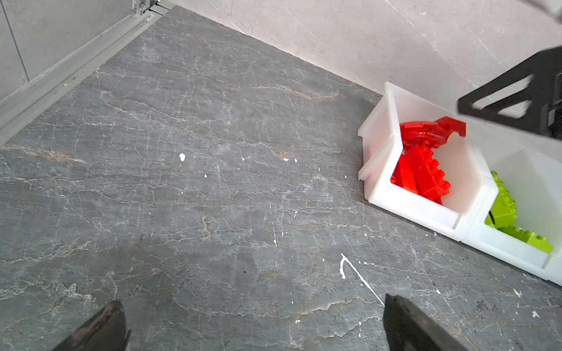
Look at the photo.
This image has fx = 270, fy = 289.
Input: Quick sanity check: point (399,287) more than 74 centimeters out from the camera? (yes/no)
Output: no
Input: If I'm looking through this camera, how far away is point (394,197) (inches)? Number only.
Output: 12.6
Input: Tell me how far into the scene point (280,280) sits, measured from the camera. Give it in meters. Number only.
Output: 0.253
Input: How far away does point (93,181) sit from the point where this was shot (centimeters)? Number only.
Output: 23.8
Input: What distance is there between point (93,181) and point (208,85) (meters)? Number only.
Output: 0.204
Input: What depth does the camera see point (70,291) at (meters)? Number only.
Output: 0.187
